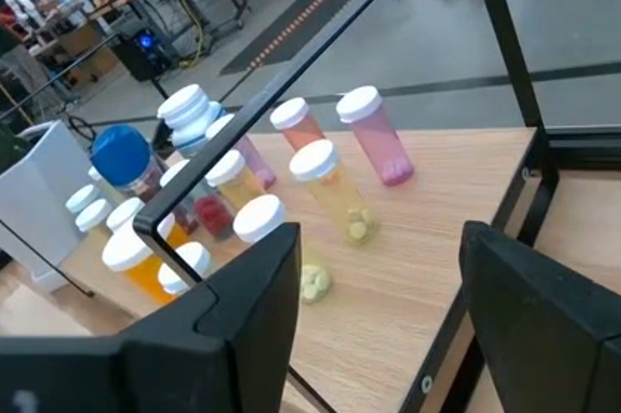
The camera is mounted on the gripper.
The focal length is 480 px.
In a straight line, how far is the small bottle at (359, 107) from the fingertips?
The distance separating the small bottle at (359, 107) from the fingertips is 175 millimeters.

